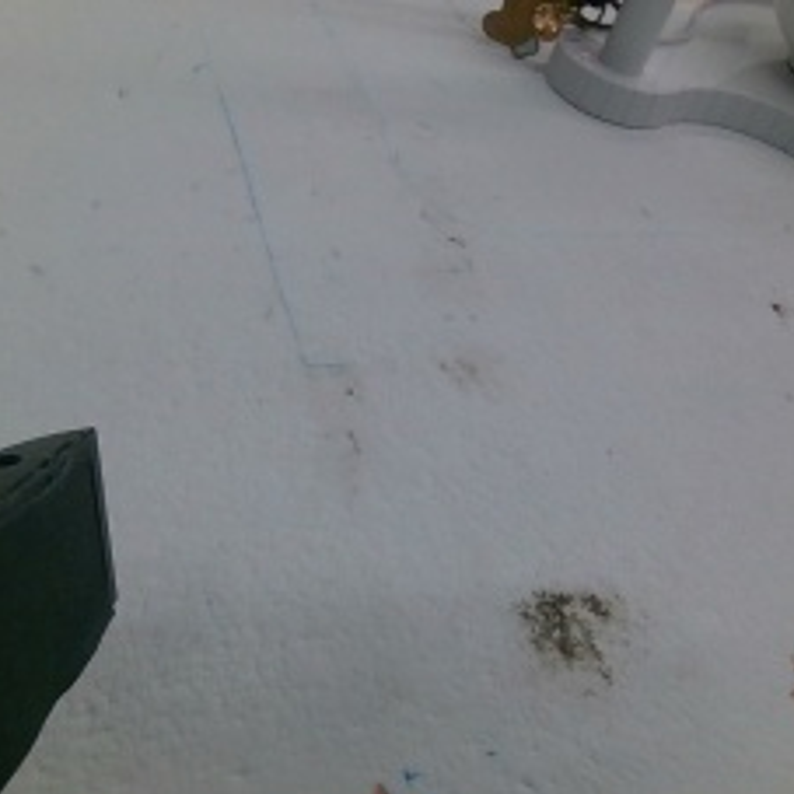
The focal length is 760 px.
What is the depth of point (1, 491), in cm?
7.5
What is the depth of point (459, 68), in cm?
31.9
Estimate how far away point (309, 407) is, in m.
0.187
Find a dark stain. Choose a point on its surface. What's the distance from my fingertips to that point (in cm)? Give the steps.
Where the fingertips would meet: at (460, 470), depth ≈ 11.4 cm
Dark stain: at (568, 617), depth ≈ 16.7 cm
Ahead = object depth - fingertip depth = 16.7 - 11.4 = 5.3 cm
Right of the fingertips ≈ 2.8 cm
Down from the fingertips ≈ 3.6 cm
Distance = √(ahead² + right² + down²) = √(5.3² + 2.8² + 3.6²) = 7.0 cm
